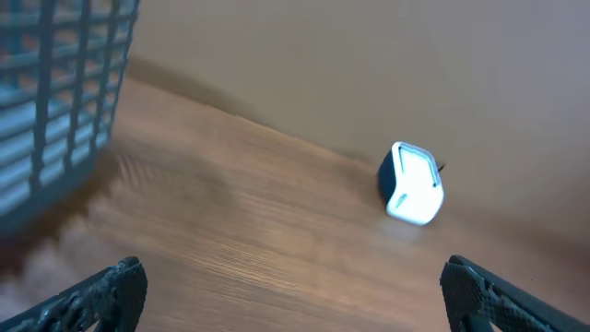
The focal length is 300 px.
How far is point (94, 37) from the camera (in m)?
0.218
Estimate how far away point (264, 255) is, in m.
0.328
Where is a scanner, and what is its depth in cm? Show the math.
Pixel: (412, 183)
Edge pixels: (378, 173), (444, 194)
Size in pixels = sqrt((444 - 378)**2 + (194 - 173)**2) = 69 px
Actual size ~ 11.5 cm
Depth = focal length * actual size / size in pixels = 300 * 11.5 / 69 = 50.0 cm
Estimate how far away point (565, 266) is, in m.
0.590
